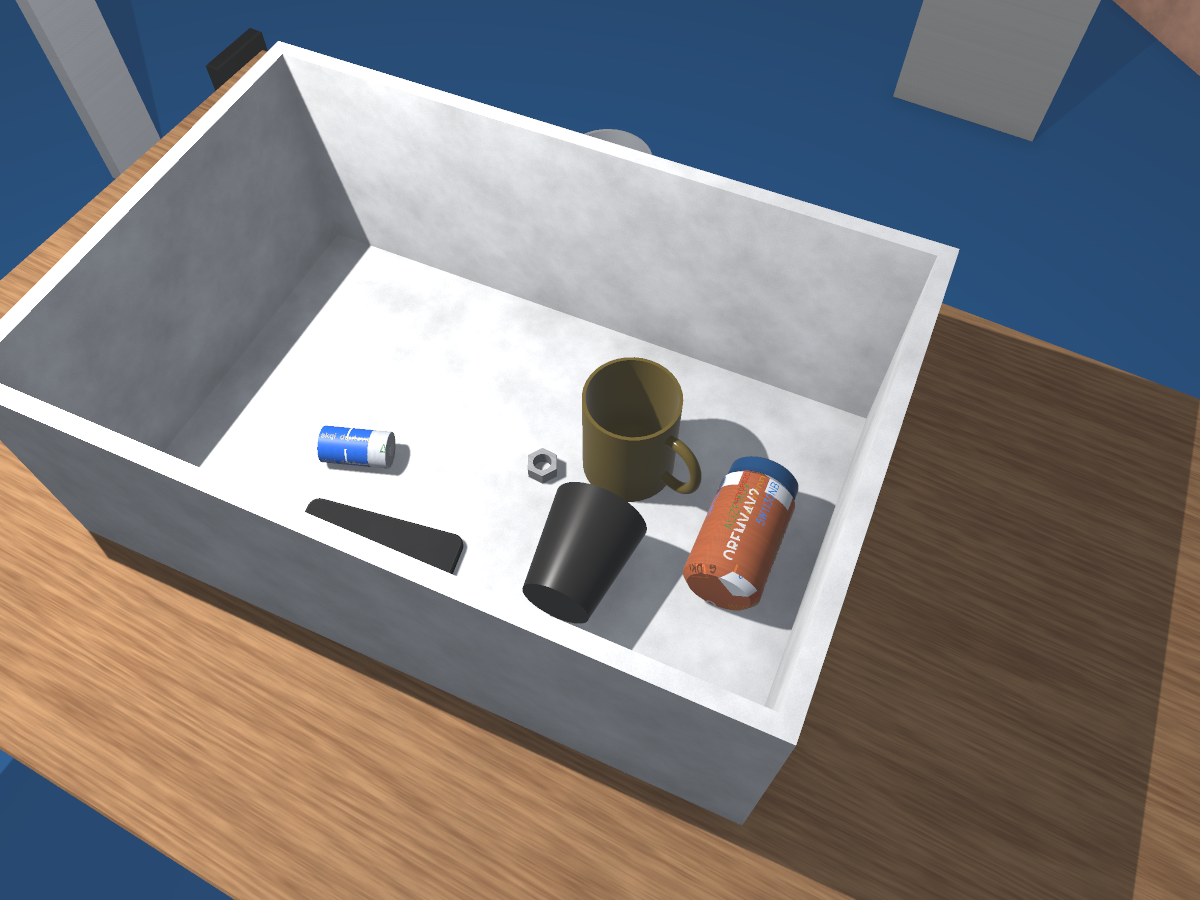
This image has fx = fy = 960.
Which has the larger depth value, point column 582, row 122 or the battery at pixel column 356, row 447? Use a full sentence.
Answer:
In terms of distance to the camera, between point column 582, row 122 and the battery at pixel column 356, row 447 the larger belongs to point column 582, row 122.
Give the depth of the mug at pixel column 634, row 412 relative to the camera. Use a full sentence.
Answer:
The camera sees the mug at pixel column 634, row 412 at a depth of 871 mm.
Tell me how far it is between the nut at pixel column 542, row 457 and the battery at pixel column 356, row 447. Use a full sentence.
Answer:
A straight line from the nut at pixel column 542, row 457 to the battery at pixel column 356, row 447 would be 163 mm long.
Guess how far the nut at pixel column 542, row 457 is from the lens. Use a full sentence.
Answer:
The camera sees the nut at pixel column 542, row 457 at a depth of 863 mm.
Based on this photo, what's the distance between the jar at pixel column 742, row 534 and point column 472, row 91? Reply in plain English.
Answer:
Straight-line distance, the jar at pixel column 742, row 534 to point column 472, row 91: 2156 mm.
the jar at pixel column 742, row 534 further from lens than point column 597, row 136
Reply YES or NO.
Answer:
NO.
Straight-line distance, the mug at pixel column 634, row 412 to point column 603, row 1? Use a full sentence.
Answer:
A string stretched from the mug at pixel column 634, row 412 to point column 603, row 1 would measure 2324 mm.
Looking at this photo, is point column 472, row 91 or point column 415, row 190 farther from where the picture was taken? Use a full sentence.
Answer:
Seen from the camera, of point column 472, row 91 and point column 415, row 190 the further one is point column 472, row 91.
